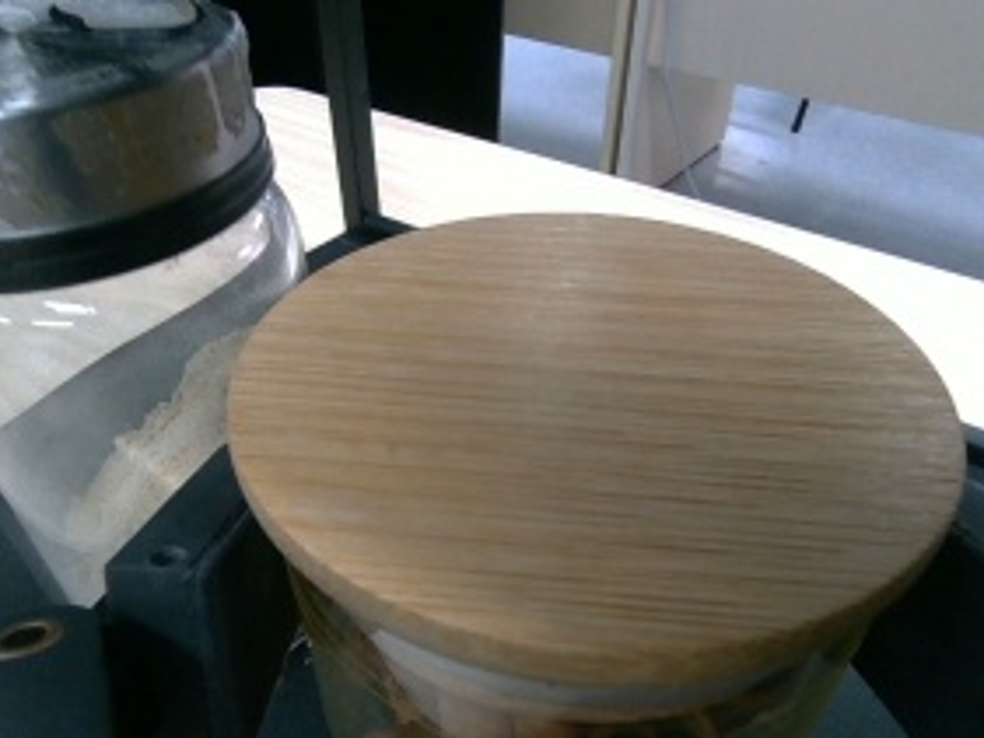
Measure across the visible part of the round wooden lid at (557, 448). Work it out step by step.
Actual size: about 6.1 cm
Endpoints: (227, 422), (960, 480)
Size in pixels = sqrt((960 - 227)^2 + (480 - 422)^2) = 735 px
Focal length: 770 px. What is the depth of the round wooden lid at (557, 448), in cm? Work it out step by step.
Depth = focal length * actual size / size in pixels = 770 * 6.1 / 735 = 6.4 cm
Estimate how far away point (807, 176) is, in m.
1.802
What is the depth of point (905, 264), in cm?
29.6
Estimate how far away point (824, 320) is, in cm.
7.9
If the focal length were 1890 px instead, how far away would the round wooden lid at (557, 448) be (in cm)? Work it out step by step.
Depth = focal length * actual size / size in pixels = 1890 * 6.1 / 735 = 15.7 cm
